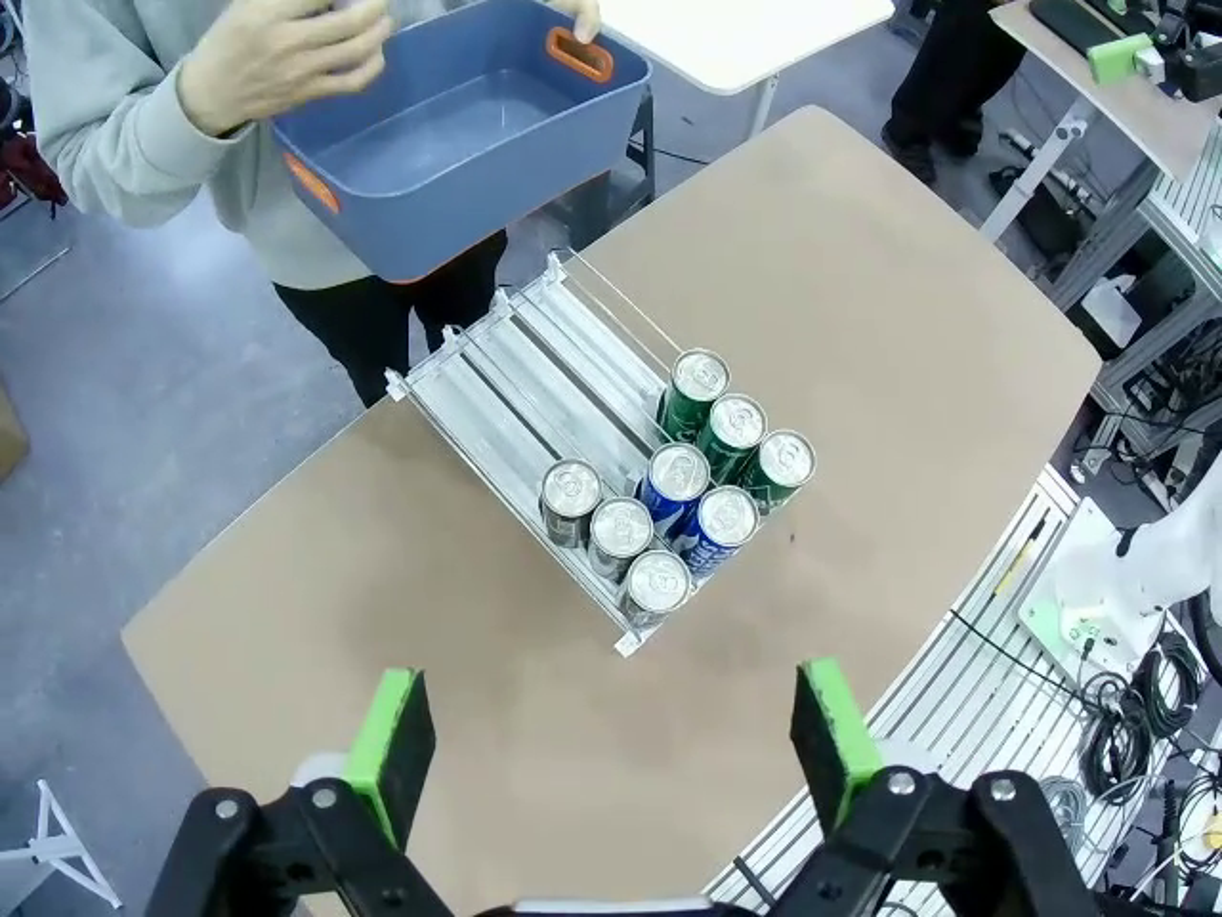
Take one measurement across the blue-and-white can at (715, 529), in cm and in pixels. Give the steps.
Physical size ≈ 4.5 cm
Edge pixels: (697, 511), (736, 550)
Size in pixels = √((736 − 697)² + (550 − 511)²) = 55 px
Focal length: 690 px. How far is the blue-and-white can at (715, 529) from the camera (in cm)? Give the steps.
Depth = focal length × physical size ÷ size in pixels = 690 × 4.5 ÷ 55 = 56.5 cm
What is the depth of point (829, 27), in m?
1.032
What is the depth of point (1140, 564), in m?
0.673
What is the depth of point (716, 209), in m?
0.844
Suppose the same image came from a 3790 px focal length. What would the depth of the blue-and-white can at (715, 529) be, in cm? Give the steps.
Depth = focal length × physical size ÷ size in pixels = 3790 × 4.5 ÷ 55 = 310.1 cm
